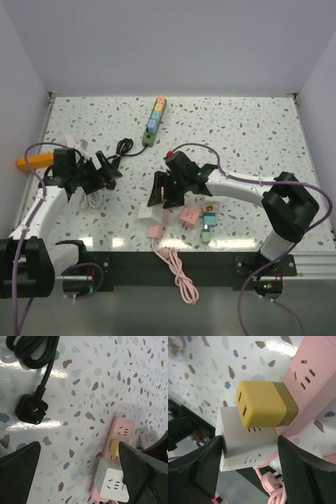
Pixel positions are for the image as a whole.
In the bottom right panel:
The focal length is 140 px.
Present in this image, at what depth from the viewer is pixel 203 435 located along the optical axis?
385 mm

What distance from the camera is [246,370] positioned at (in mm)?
188

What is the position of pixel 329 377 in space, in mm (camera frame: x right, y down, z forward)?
(54, -29, 95)

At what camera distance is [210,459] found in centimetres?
10.2

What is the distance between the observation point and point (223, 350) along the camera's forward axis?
19.6 centimetres

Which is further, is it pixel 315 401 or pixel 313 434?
pixel 313 434

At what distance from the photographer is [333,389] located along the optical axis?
10.5cm

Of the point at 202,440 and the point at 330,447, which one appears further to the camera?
the point at 202,440

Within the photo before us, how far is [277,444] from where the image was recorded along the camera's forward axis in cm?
14.8

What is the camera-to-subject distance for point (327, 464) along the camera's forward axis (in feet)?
0.24

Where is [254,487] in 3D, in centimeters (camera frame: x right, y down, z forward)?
(0.7, 18.0, 36.4)

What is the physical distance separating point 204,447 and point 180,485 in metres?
0.05

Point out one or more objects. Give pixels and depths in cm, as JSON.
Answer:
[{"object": "white cube adapter", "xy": [245, 448], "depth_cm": 13.4}, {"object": "pink power strip", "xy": [319, 381], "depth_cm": 10.1}, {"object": "yellow plug", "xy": [263, 404], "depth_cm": 11.1}]

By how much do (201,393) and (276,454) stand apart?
210 millimetres

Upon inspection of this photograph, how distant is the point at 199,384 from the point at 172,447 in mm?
182

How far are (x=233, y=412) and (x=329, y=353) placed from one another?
10.3 centimetres

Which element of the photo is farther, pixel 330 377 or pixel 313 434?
pixel 313 434

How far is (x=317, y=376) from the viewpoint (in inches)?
4.01
